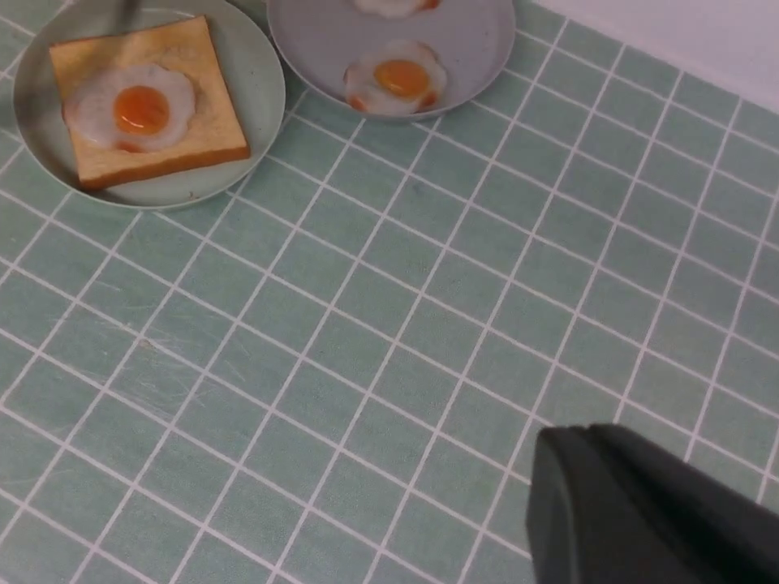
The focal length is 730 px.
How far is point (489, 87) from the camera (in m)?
0.57
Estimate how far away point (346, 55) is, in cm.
56.1
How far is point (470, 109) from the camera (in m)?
0.56
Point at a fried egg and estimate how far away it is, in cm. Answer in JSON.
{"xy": [128, 110], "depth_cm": 50.5}
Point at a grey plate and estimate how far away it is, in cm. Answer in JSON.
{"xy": [251, 66], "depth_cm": 54.7}
